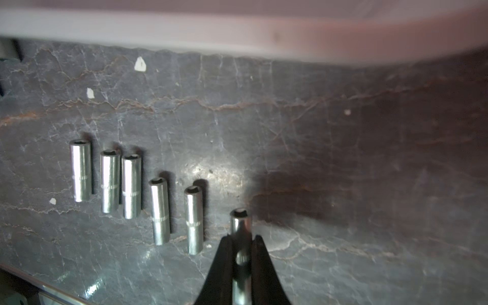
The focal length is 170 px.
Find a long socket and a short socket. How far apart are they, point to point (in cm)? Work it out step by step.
Long socket: pixel (80, 146), depth ~ 12.8 cm
Short socket: pixel (109, 156), depth ~ 12.2 cm
Difference in the image plane ~ 2.7 cm
Depth difference = 12.8 - 12.2 = 0.6 cm
Straight-line distance = sqrt(difference in the image plane**2 + depth difference**2) = sqrt(2.7**2 + 0.6**2) = 2.8 cm
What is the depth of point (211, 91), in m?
0.103
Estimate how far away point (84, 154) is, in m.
0.130
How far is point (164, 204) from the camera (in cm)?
12.3
